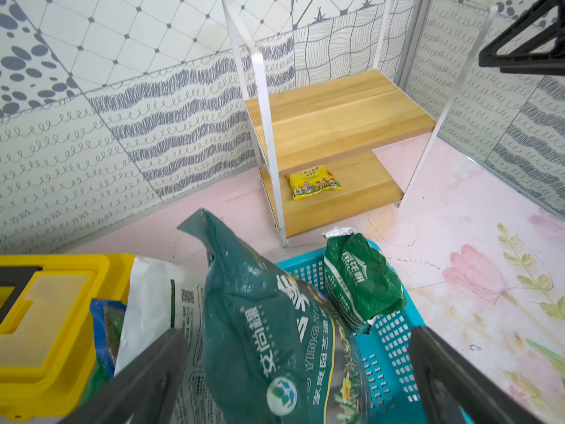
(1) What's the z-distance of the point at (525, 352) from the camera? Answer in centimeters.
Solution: 35.8 centimeters.
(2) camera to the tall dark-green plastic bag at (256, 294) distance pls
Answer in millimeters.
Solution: 164 millimeters.
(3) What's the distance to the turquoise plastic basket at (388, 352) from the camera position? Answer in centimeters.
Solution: 37.5 centimeters.
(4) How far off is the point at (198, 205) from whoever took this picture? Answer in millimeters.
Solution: 601 millimeters.
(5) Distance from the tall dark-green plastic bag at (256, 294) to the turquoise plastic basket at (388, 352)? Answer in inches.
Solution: 12.8 inches.
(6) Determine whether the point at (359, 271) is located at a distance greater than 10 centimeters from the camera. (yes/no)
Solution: Yes.
